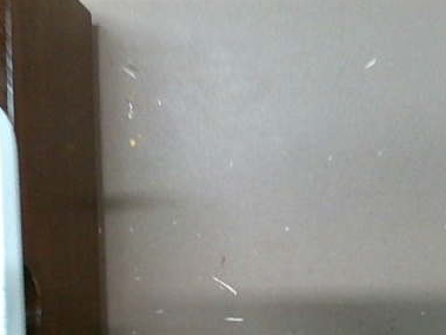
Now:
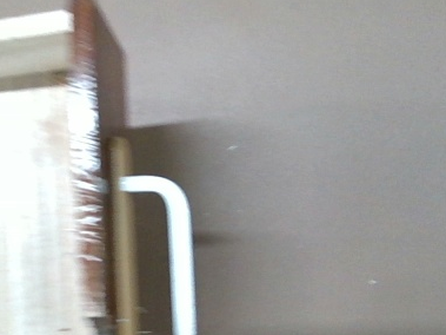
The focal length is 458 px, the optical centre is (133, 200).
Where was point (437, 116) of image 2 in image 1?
out of view
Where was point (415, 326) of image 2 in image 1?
out of view
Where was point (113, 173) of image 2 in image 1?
moved
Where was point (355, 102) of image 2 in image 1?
out of view
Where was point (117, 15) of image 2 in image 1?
out of view
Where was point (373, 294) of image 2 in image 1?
out of view
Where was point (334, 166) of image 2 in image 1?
out of view
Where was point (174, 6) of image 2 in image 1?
out of view
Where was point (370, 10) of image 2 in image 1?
out of view
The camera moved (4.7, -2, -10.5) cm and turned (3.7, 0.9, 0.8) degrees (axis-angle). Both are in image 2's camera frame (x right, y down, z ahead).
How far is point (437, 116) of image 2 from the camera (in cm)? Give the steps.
In image 1: out of view, so can't triangulate
Depth ≈ 32.7 cm
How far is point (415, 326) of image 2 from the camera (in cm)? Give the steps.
In image 1: out of view, so can't triangulate
Depth ≈ 32.6 cm
